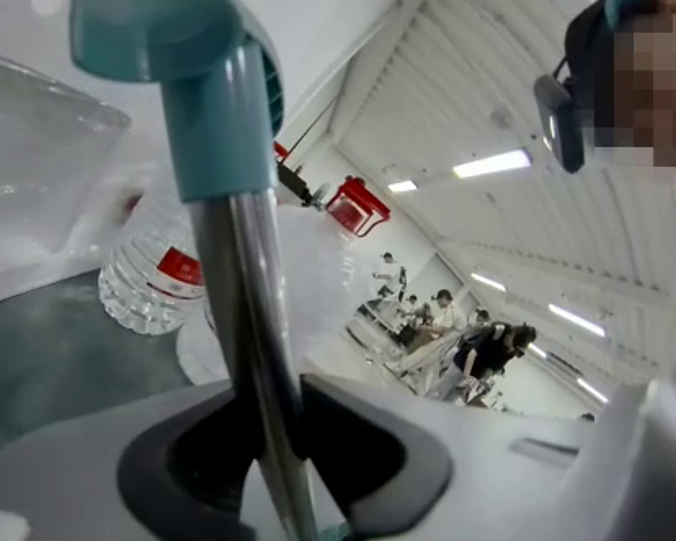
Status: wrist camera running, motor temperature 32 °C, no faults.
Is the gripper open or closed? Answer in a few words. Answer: Closed around a metal shaft
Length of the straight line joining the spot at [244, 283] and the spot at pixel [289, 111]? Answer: About 187 cm.
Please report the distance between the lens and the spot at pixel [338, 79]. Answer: About 267 cm.
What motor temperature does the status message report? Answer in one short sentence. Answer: The motor temperature is 32 °C.
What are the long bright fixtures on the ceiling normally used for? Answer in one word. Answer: Lighting
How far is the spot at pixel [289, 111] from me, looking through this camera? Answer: About 153 cm.
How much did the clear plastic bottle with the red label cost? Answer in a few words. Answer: Can't tell from the photo
